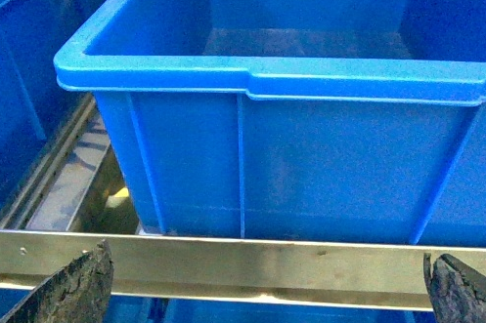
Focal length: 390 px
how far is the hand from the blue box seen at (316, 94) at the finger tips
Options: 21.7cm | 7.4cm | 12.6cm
12.6cm
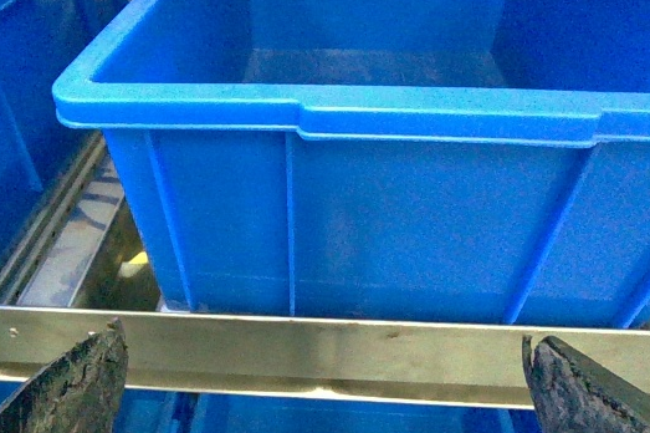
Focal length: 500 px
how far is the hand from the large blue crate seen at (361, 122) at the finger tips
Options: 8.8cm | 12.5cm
12.5cm
